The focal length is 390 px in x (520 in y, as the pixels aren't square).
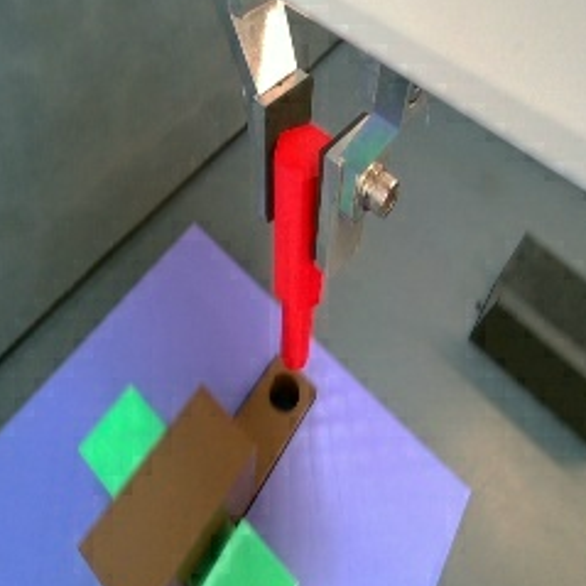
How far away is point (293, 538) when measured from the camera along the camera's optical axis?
20.8 centimetres

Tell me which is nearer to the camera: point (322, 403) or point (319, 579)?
point (319, 579)

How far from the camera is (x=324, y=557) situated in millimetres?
206

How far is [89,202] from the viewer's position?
31.4 centimetres

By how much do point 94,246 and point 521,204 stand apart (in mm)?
423

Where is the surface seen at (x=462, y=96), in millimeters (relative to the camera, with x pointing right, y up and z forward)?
(28, 24, 64)

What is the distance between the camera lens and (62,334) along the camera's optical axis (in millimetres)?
298

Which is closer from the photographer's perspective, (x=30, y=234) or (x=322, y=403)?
(x=322, y=403)

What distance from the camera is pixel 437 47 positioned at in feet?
0.208

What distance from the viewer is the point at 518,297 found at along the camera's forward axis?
1.158 feet

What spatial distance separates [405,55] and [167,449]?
0.125m

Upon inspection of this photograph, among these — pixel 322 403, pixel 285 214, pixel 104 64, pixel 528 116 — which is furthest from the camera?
pixel 104 64

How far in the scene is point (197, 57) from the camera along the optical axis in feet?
1.206

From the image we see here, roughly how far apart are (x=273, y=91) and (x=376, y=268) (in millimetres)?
250

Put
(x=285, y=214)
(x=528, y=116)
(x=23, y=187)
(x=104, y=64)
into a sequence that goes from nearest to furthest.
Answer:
(x=528, y=116) < (x=285, y=214) < (x=23, y=187) < (x=104, y=64)

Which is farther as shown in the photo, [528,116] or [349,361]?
[349,361]

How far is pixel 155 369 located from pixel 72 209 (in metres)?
0.144

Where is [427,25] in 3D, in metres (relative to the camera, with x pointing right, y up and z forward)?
(0.022, 0.033, 0.064)

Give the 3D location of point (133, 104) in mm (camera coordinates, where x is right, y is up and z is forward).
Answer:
(-139, 124, 331)

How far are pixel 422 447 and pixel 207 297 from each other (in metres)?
0.158

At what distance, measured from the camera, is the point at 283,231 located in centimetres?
14.0

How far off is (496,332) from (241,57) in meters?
0.275

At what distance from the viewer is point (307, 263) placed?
0.148 meters
